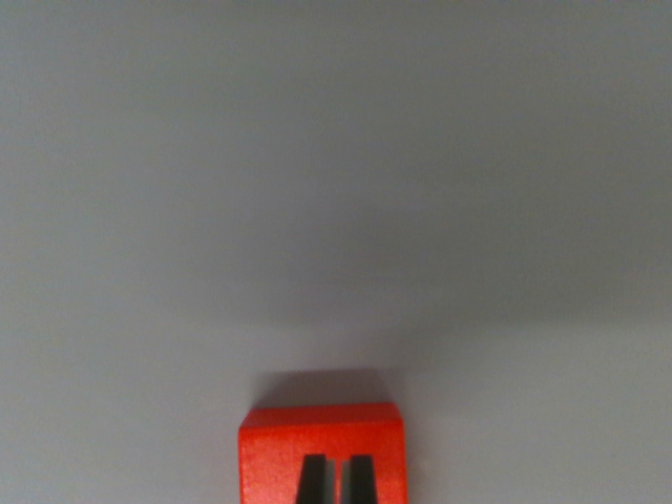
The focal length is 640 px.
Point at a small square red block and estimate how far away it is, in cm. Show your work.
Location: (276, 436)
Edge pixels: (238, 453), (403, 453)
Size in the image = 403 − 238 = 165 px
Real size ≈ 4.3 cm
Distance = focal length × real size / size in the image = 640 × 4.3 / 165 = 16.7 cm
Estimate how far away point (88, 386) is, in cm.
18.6
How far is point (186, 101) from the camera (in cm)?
18.4
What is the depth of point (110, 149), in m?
0.18
